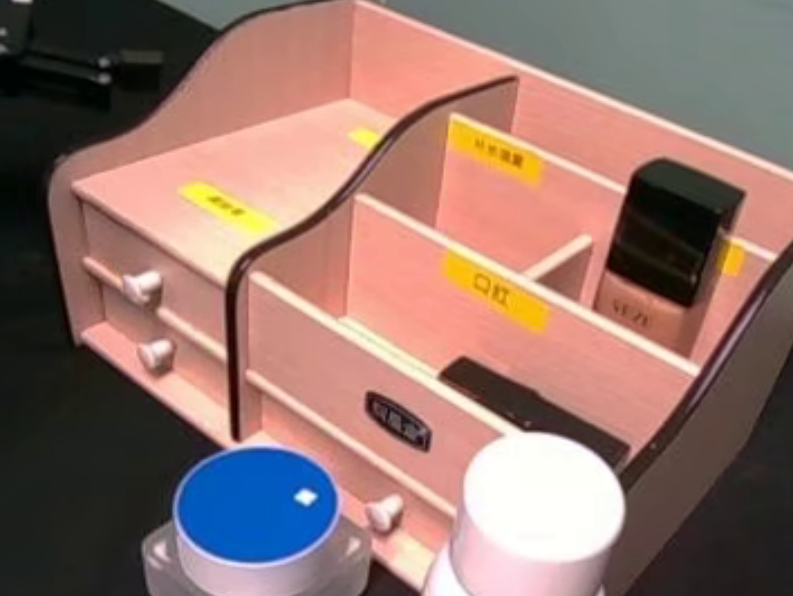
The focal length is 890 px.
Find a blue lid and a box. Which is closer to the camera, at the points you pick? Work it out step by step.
Blue lid: pixel (256, 505), depth ≈ 29.0 cm
Box: pixel (361, 202), depth ≈ 35.8 cm
Comparison: 29.0 < 35.8
Closer to the camera: blue lid
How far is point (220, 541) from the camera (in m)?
0.277
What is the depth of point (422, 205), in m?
0.403
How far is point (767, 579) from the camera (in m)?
0.372
